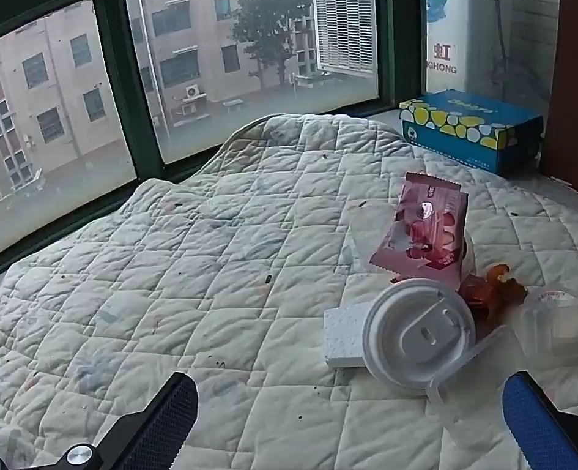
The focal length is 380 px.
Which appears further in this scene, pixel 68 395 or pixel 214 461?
pixel 68 395

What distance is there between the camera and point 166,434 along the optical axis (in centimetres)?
8.8

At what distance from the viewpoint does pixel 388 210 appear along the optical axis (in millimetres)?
495

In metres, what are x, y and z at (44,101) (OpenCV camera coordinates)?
(-0.452, -0.249, 0.549)

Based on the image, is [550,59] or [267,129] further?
[550,59]

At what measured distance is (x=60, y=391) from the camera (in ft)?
1.069

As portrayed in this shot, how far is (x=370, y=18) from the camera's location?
2.614 ft

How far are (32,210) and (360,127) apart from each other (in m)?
0.665

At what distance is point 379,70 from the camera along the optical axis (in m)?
0.875

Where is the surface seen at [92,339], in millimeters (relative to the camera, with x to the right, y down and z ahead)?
(-234, 114, 385)

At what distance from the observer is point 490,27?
0.889m

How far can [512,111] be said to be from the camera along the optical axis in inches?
22.20

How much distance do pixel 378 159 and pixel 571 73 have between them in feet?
1.176

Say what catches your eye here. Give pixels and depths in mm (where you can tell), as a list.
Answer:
- pink snack wrapper [424,234]: 331 mm
- clear plastic container [565,328]
- white cup lid [418,331]: 264 mm
- blue tissue box [473,130]: 530 mm
- white foam block [345,338]: 303 mm

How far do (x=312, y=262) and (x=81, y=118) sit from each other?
1.699ft

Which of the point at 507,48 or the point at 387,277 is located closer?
the point at 387,277

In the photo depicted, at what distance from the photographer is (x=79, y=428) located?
0.286 m

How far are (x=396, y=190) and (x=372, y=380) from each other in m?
0.317
